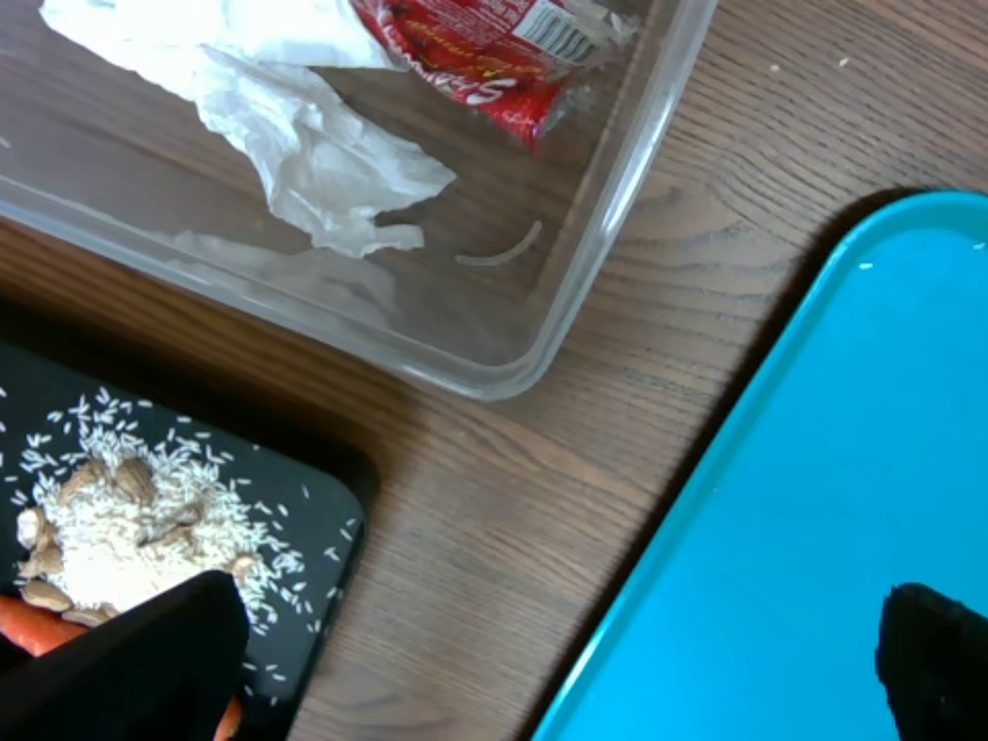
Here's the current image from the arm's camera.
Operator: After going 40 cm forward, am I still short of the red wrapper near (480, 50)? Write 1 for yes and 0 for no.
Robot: 0
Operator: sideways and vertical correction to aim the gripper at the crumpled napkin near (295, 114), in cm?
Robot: Left 9.0 cm and up 5.1 cm
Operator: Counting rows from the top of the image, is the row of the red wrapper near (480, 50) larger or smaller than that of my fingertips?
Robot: Smaller
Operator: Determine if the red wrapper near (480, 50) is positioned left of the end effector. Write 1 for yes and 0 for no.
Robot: 1
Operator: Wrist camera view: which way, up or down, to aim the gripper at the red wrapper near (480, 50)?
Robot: Up
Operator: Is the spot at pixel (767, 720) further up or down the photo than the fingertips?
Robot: Down
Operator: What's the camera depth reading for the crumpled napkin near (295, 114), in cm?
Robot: 22.4 cm
